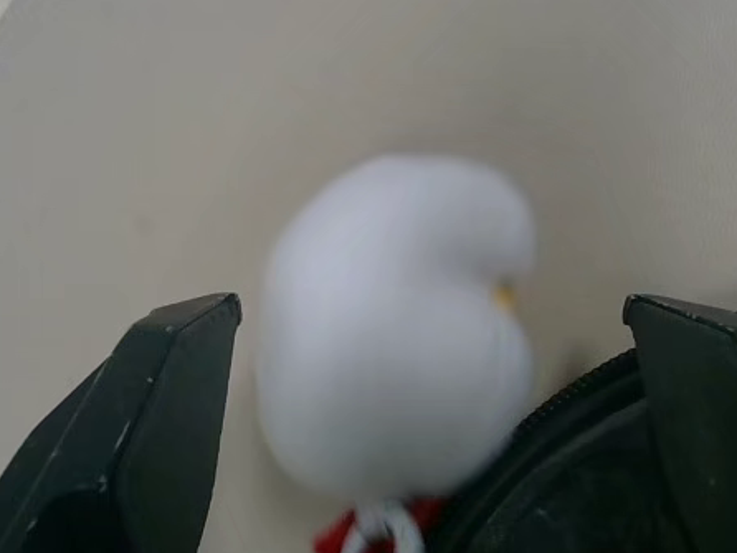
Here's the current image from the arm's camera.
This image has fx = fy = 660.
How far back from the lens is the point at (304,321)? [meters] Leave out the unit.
0.115

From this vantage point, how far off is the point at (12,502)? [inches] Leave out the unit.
2.3

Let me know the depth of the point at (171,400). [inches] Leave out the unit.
2.9

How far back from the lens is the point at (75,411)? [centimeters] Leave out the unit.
6.7

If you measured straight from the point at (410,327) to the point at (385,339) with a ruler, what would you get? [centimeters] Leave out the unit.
0.5

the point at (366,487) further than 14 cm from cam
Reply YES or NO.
NO

